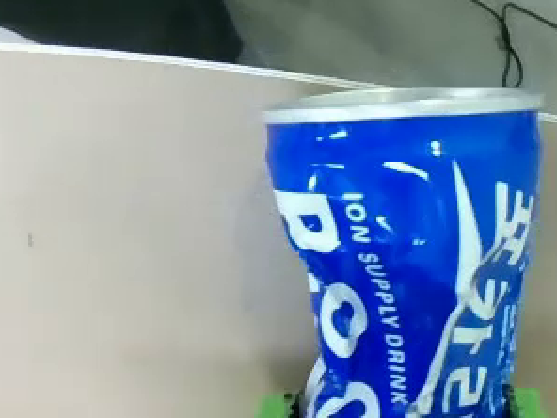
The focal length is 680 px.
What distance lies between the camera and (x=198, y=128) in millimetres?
163

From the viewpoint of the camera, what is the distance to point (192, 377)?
175 millimetres

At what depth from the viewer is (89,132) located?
167 millimetres

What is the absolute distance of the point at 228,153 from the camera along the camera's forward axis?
163mm

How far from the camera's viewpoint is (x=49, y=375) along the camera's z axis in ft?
0.60

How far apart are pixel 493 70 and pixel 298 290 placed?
2.974ft

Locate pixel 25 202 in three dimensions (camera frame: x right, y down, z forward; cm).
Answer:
(-6.8, -0.2, 17.3)

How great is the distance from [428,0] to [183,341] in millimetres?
914

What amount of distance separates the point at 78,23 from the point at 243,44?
1.472ft

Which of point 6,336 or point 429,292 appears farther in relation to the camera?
point 6,336

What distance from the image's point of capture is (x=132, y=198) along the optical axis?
0.17m

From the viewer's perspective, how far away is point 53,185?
171mm

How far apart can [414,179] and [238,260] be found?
0.07 meters

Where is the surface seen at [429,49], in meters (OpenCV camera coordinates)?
(0.225, -0.243, 0.995)

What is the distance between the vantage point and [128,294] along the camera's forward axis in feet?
0.57

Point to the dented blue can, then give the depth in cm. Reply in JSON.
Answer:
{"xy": [399, 392], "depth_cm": 11.0}

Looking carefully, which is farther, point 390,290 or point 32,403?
point 32,403

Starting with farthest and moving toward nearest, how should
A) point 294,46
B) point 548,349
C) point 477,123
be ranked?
point 294,46, point 548,349, point 477,123
